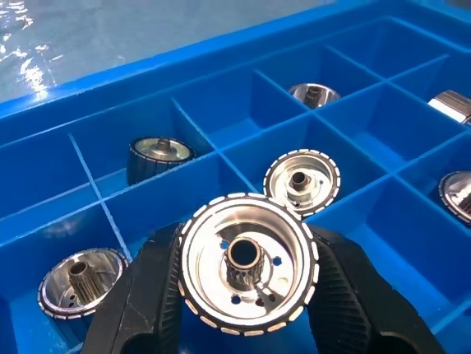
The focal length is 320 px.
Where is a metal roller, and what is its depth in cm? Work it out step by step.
Position in the image: (249, 254)
Opposite edges: (249, 193), (249, 335)
Size in the image = 335 - 193 = 142 px
True size ~ 3.7 cm
Depth = focal length * true size / size in the image = 320 * 3.7 / 142 = 8.3 cm
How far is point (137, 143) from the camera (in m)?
0.15
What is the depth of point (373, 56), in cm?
20.9
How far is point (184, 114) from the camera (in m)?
0.16
